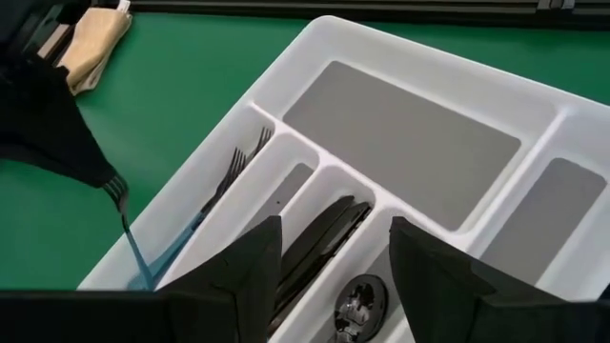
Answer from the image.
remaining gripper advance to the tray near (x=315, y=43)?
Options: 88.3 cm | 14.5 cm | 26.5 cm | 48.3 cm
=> 26.5 cm
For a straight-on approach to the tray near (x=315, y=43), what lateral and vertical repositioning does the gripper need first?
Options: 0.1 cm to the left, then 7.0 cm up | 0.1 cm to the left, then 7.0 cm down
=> 0.1 cm to the left, then 7.0 cm up
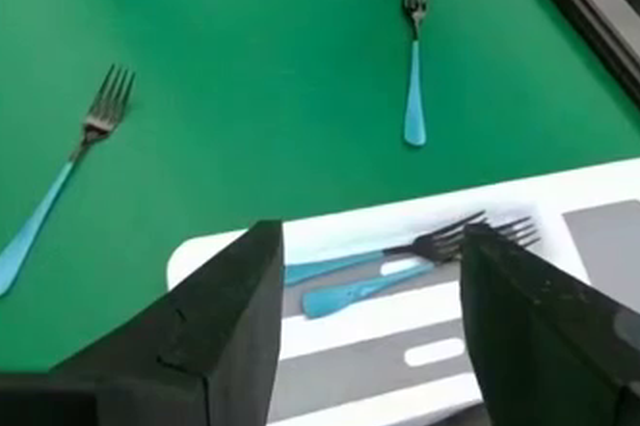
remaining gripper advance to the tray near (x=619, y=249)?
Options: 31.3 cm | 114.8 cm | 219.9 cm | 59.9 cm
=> 31.3 cm
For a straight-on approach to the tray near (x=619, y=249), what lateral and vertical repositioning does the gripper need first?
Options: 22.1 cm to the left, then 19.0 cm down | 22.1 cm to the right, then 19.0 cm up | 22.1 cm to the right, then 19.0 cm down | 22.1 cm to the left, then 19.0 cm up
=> 22.1 cm to the right, then 19.0 cm down
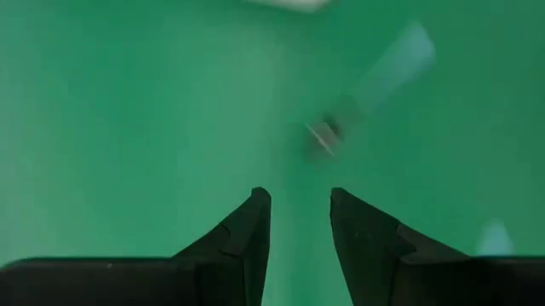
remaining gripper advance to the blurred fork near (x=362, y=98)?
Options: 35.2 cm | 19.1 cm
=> 19.1 cm
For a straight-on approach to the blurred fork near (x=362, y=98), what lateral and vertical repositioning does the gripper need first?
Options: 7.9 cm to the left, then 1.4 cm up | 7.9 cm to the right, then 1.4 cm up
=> 7.9 cm to the right, then 1.4 cm up
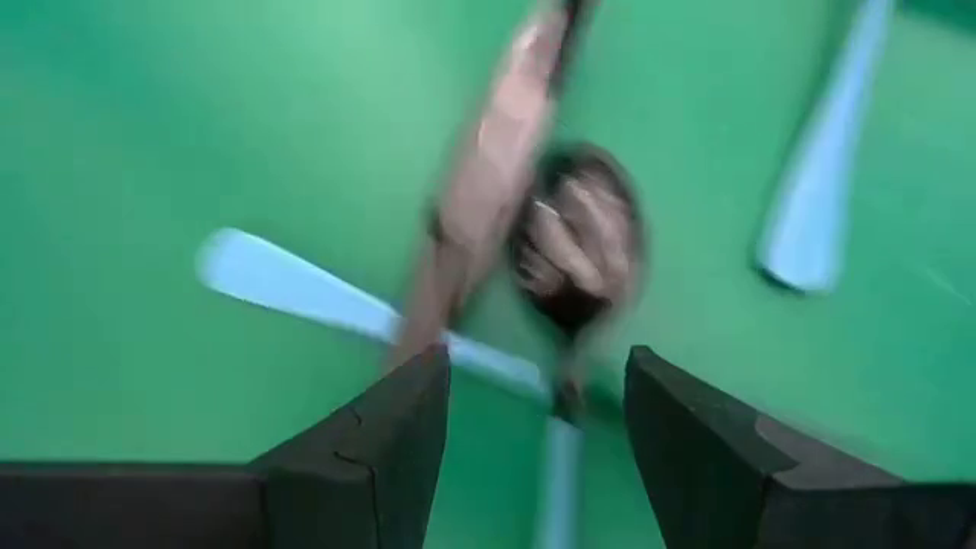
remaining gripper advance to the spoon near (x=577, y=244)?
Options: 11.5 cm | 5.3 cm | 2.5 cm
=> 2.5 cm
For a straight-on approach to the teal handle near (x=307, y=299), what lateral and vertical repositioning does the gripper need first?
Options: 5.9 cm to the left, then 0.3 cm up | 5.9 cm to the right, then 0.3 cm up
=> 5.9 cm to the left, then 0.3 cm up
